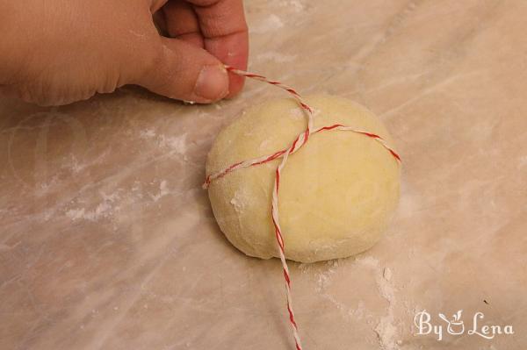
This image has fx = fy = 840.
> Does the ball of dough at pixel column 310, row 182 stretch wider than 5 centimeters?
Yes.
